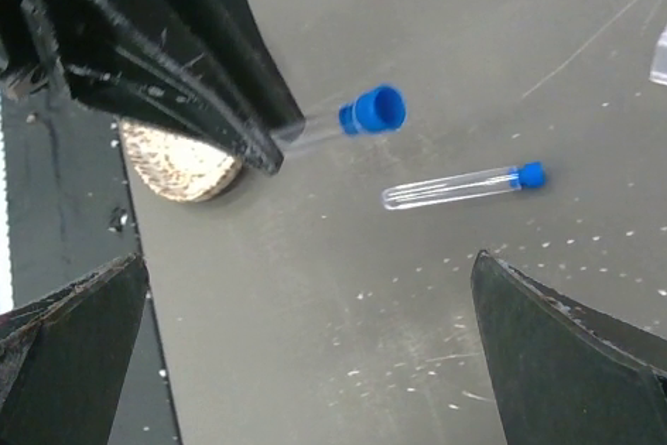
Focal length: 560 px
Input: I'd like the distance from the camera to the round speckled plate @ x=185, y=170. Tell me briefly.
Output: The depth at the round speckled plate is 0.389 m.
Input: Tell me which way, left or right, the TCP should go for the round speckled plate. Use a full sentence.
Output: Relative to my fingers, the round speckled plate is on my left.
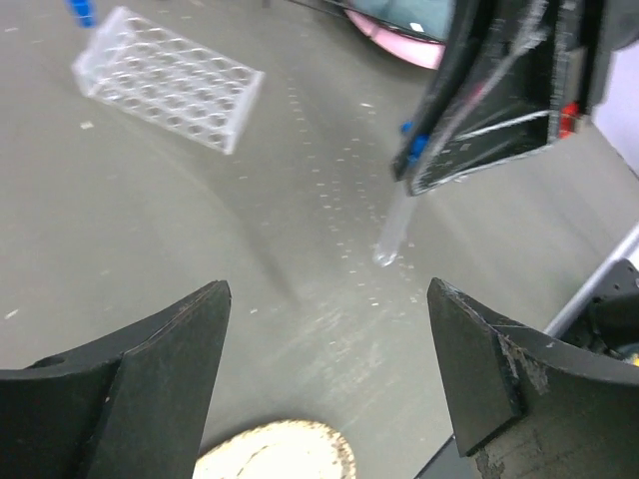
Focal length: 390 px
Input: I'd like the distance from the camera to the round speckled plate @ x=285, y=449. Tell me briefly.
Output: The depth at the round speckled plate is 0.293 m.
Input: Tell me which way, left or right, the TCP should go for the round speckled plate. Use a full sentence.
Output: Relative to my fingers, the round speckled plate is on my left.
